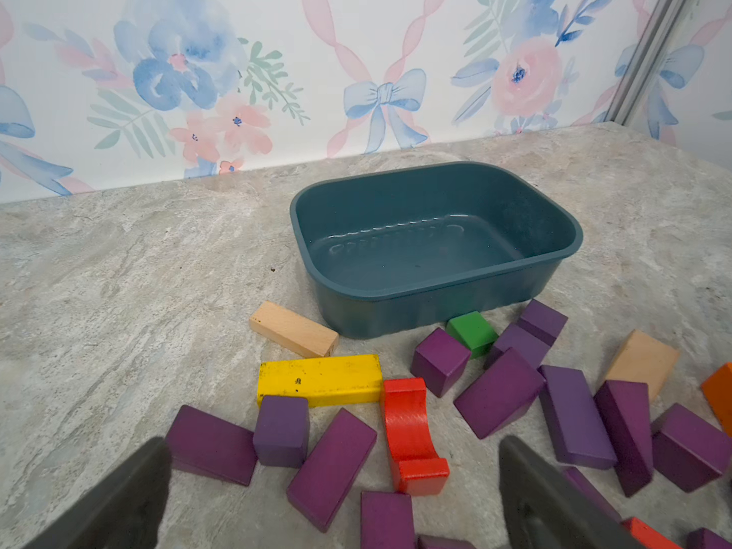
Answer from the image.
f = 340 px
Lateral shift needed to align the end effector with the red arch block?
Right 47 millimeters
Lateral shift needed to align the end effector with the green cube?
Right 110 millimeters
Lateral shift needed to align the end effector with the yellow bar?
Left 12 millimeters
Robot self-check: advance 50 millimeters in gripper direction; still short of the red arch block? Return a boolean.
True
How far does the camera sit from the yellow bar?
Around 246 millimeters
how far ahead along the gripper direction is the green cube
Around 156 millimeters
